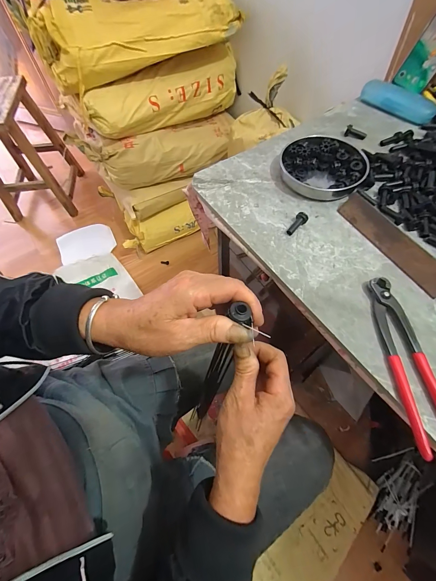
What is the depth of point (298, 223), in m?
0.400
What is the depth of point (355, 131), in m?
0.508
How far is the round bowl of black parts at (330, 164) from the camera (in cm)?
45.9
